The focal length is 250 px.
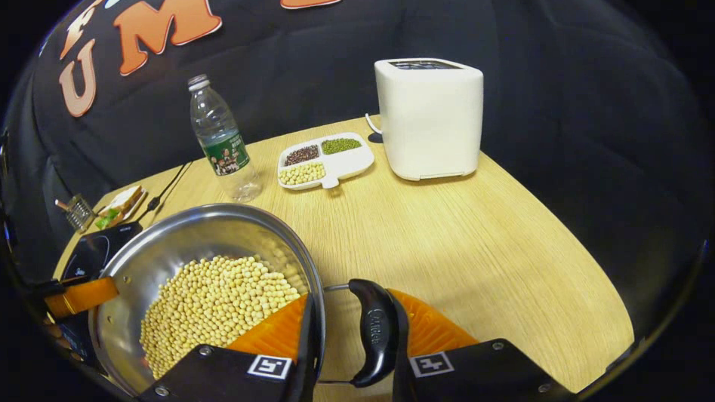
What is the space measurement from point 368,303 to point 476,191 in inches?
9.58

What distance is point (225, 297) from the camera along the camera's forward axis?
7.22 inches

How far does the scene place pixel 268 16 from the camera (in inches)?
16.08

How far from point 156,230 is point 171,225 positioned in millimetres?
22

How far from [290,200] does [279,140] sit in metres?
0.266

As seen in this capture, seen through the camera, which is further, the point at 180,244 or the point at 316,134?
the point at 316,134

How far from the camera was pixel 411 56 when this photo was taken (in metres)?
0.556

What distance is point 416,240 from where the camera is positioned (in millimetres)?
246

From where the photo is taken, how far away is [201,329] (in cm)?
15.2

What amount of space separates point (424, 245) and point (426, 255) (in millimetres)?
14

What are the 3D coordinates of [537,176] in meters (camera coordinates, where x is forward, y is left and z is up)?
(0.620, -0.581, 0.083)

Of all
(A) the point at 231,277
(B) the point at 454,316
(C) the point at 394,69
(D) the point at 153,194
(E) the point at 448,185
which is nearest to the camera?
(B) the point at 454,316

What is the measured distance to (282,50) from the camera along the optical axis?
48.5cm

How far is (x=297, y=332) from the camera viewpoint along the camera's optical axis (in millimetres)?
92

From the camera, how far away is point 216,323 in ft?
0.522

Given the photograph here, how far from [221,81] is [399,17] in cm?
52.2

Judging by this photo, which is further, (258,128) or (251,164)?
(258,128)

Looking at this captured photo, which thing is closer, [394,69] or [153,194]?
[394,69]

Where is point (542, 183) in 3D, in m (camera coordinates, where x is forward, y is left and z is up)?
(0.608, -0.594, 0.054)

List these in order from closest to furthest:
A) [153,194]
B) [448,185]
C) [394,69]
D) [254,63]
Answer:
[394,69] < [448,185] < [153,194] < [254,63]

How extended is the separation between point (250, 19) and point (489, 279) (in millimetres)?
748

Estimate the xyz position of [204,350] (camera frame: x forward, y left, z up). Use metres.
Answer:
(0.058, 0.055, -0.063)

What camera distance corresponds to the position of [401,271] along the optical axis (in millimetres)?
219
